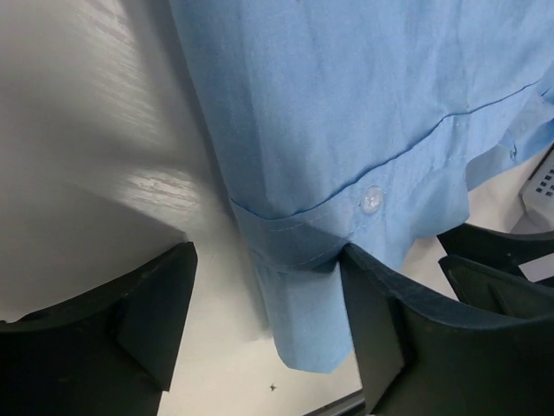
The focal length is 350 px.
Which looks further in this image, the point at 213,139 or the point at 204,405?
the point at 204,405

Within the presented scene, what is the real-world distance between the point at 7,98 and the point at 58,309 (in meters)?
0.050

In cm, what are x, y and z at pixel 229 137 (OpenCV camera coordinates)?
(-1.6, -2.4, 11.6)

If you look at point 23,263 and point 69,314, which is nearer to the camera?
point 69,314

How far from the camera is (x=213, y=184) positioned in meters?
0.132

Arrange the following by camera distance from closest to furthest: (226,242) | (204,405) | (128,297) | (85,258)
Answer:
(128,297)
(85,258)
(226,242)
(204,405)

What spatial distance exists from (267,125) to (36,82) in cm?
6.4

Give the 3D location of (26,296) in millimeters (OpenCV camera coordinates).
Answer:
(-78, 28, 105)

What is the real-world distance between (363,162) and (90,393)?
134 mm

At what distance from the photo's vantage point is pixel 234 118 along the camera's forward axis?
4.37 inches

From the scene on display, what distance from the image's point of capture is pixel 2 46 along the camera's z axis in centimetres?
7.5

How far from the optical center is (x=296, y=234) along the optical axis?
0.142m

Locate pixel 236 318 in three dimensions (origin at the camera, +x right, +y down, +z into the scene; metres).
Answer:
(-0.022, 0.060, 0.186)

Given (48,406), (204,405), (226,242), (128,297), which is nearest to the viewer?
(48,406)

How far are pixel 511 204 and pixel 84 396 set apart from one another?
63.4 cm

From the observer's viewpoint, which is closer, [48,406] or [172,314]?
[48,406]

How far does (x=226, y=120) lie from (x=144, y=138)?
0.086 ft

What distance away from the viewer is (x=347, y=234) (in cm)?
16.5

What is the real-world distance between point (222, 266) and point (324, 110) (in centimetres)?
8.2

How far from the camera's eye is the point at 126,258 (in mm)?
123

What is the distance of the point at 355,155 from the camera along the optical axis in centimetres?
15.3

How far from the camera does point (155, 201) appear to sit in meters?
0.118

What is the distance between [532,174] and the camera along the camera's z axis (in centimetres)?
52.1
